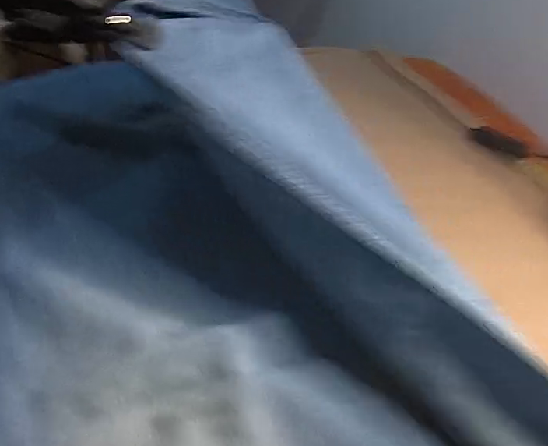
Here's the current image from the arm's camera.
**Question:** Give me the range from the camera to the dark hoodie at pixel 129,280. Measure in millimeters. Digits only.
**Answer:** no dark hoodie in this image

**Question:** Give a pixel on the pants, and its distance along the optical axis in millimeters.
**Answer:** 178,238, 309 mm

